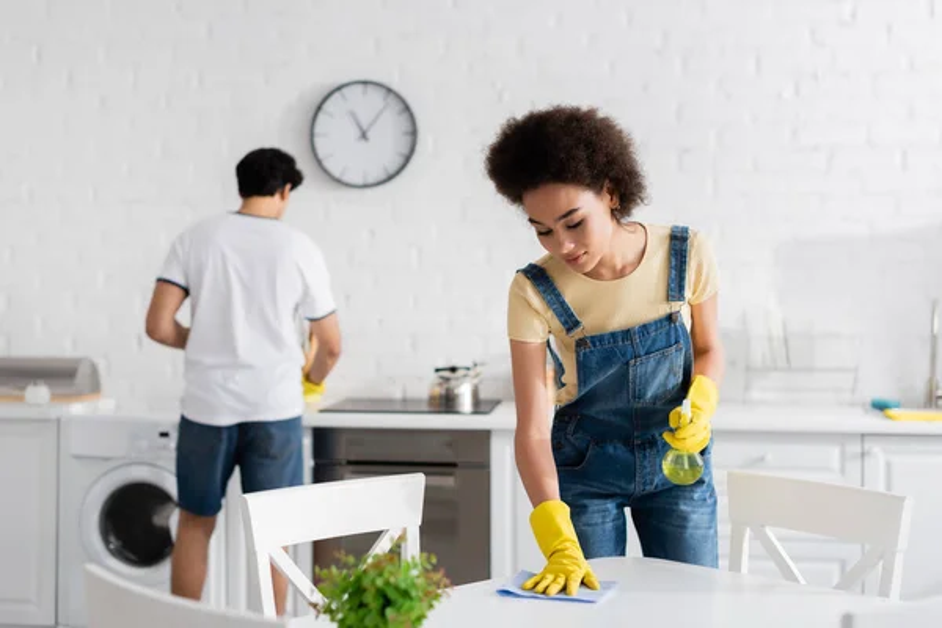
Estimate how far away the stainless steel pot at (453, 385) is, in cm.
388.5
